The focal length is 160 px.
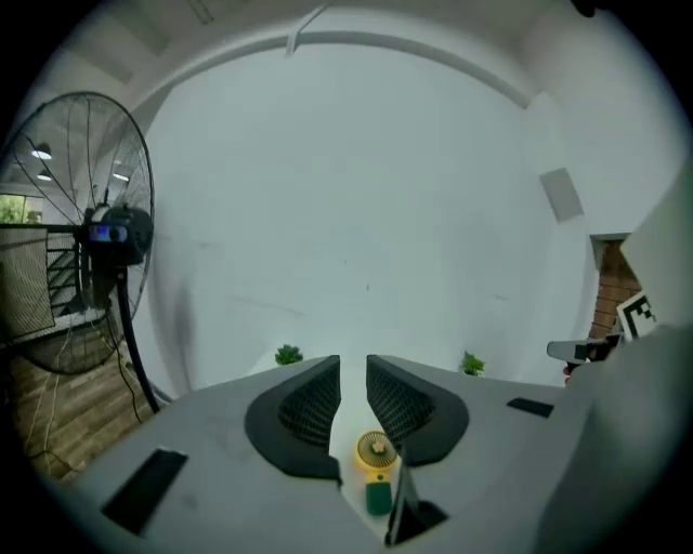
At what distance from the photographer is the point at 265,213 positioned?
43.9cm

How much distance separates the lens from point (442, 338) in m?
0.455

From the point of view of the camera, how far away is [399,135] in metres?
0.404

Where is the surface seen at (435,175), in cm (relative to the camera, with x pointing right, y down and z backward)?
(26.3, -31.0, -41.6)

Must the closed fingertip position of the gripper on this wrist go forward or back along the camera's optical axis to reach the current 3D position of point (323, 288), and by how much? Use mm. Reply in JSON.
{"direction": "forward", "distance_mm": 344}

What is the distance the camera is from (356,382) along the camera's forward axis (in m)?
0.400

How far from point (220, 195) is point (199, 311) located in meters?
0.420

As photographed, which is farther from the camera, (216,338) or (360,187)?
(216,338)

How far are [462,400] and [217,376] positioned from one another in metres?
0.801

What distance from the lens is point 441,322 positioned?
45.2cm

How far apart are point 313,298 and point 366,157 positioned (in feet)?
1.447

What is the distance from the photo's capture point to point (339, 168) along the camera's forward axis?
0.421 metres

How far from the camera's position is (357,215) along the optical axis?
43.4 centimetres

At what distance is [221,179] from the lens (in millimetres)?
430

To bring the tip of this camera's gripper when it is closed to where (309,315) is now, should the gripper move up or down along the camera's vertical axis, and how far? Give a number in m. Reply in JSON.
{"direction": "down", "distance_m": 0.056}

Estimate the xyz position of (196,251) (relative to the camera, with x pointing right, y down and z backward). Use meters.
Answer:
(-0.542, -0.094, -0.456)

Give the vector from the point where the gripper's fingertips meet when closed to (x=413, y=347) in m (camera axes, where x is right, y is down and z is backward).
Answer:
(0.187, 0.161, -0.348)

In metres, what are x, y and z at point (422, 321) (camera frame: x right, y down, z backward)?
(0.219, 0.131, -0.453)

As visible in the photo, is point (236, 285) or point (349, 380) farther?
point (236, 285)

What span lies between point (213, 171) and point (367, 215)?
0.577 meters

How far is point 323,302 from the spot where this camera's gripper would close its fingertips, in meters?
0.356

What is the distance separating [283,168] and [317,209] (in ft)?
0.594

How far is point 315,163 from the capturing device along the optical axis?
42.1 cm

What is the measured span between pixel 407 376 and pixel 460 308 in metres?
0.490
